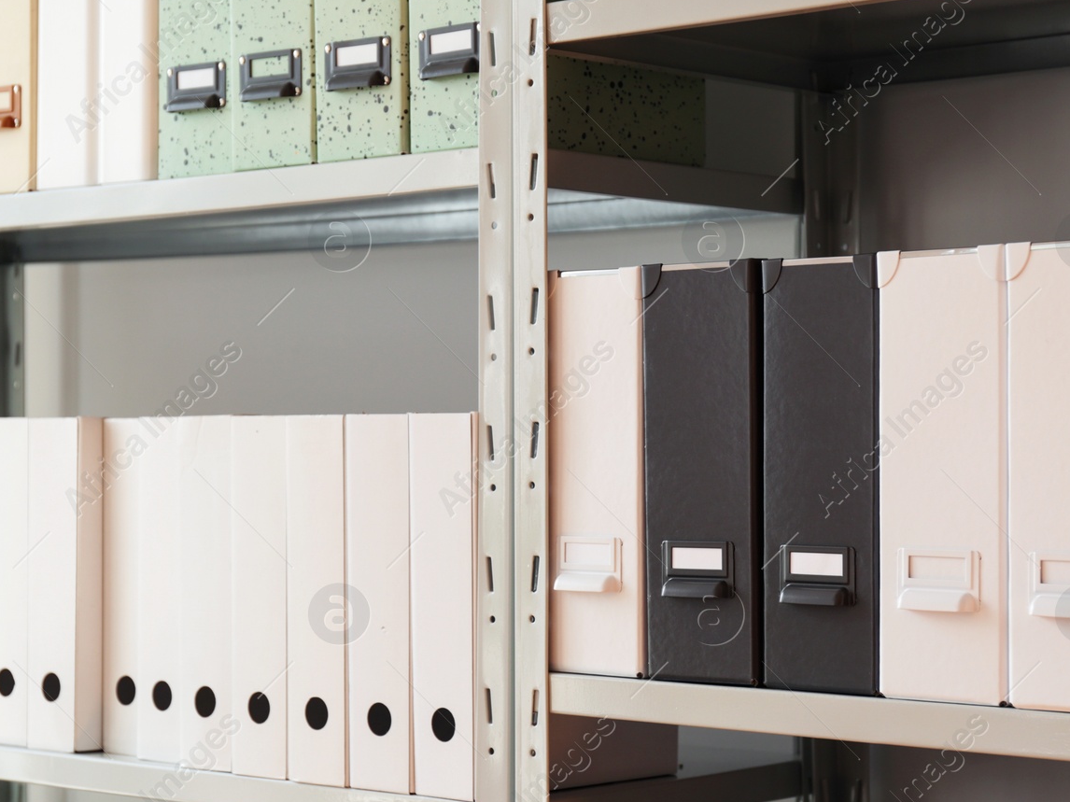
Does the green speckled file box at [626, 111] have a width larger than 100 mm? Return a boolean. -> false
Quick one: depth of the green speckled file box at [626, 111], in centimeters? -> Somewhere near 193 cm.
